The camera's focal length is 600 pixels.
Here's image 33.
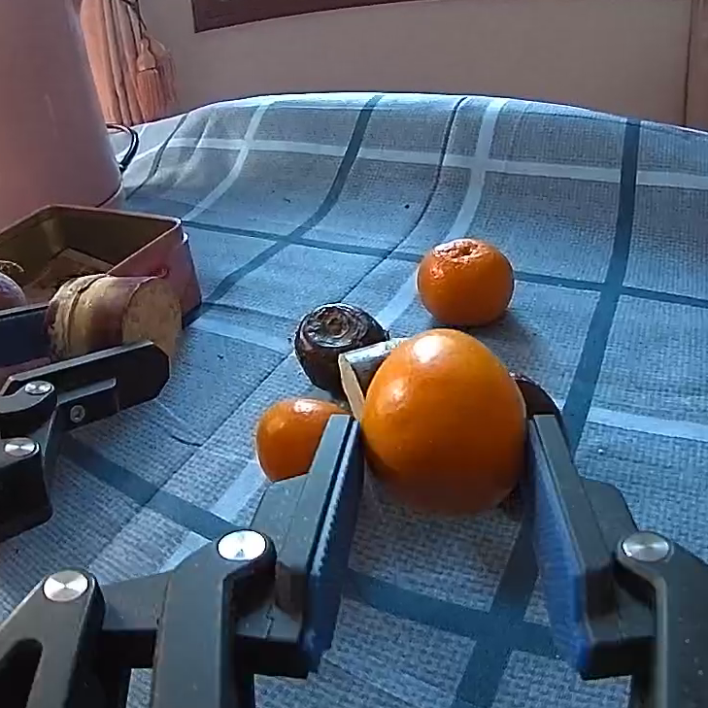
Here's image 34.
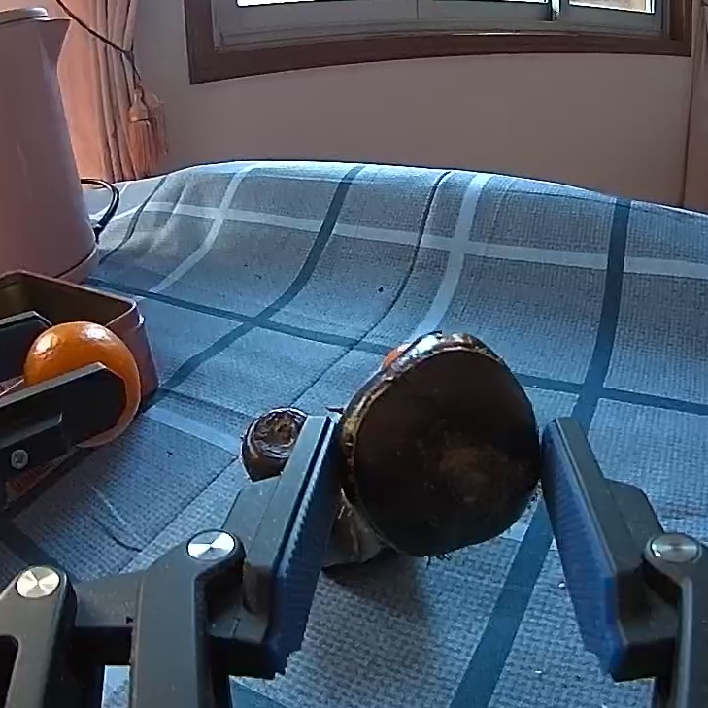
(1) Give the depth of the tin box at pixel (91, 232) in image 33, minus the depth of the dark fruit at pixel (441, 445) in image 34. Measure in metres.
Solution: 0.243 m
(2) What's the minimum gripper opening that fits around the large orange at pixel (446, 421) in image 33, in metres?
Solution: 0.032 m
